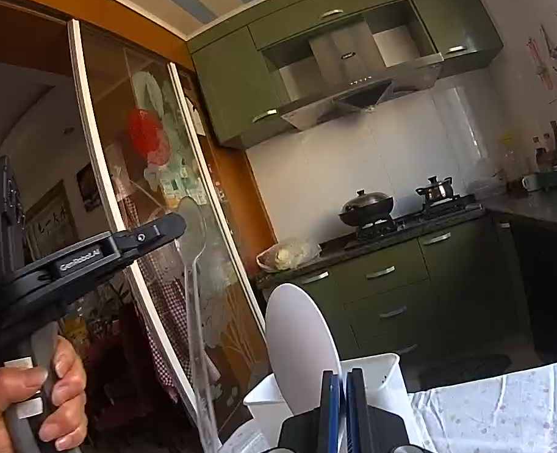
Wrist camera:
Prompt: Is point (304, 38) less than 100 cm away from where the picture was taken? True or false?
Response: False

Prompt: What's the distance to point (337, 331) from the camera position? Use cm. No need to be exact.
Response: Approx. 195 cm

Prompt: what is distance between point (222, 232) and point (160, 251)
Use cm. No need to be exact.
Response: Approx. 57 cm

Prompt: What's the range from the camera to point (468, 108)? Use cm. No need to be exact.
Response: Approx. 217 cm

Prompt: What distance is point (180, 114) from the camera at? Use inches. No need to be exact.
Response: Approx. 77 in

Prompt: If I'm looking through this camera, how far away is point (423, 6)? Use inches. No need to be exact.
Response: Approx. 72 in

